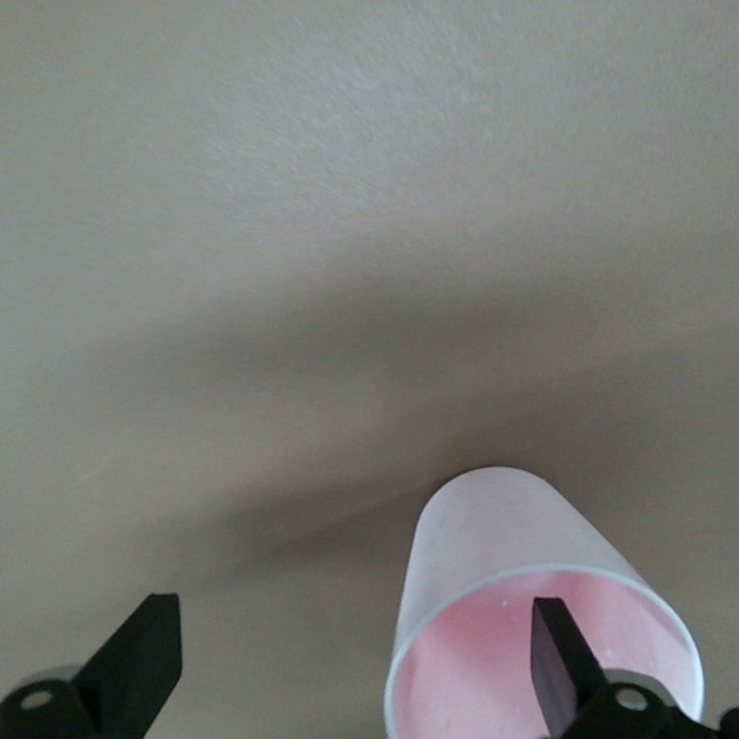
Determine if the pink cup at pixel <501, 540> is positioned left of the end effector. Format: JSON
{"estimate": false}
